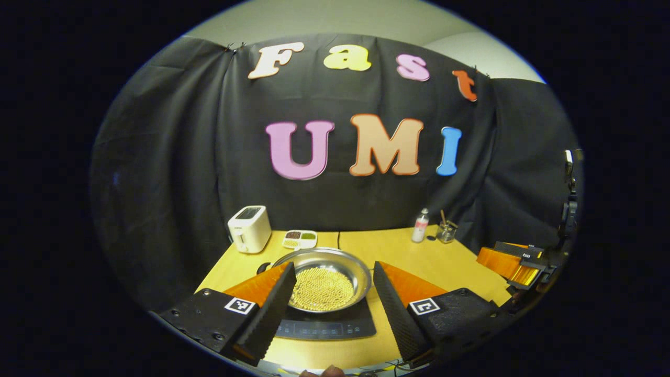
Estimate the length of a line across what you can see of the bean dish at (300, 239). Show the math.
Actual span ≈ 15.7 cm
Edges: (283, 239), (317, 241)
Span in pixels = √((317 - 283)² + (241 - 239)²) = 34 px
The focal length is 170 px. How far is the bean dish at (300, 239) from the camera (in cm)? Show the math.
Depth = focal length · actual span / span in pixels = 170 · 15.7 / 34 = 78.5 cm
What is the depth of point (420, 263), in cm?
58.0
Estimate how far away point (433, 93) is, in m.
0.627
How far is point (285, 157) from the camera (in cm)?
70.1
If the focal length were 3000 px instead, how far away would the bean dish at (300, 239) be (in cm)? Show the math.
Depth = focal length · actual span / span in pixels = 3000 · 15.7 / 34 = 1385.3 cm
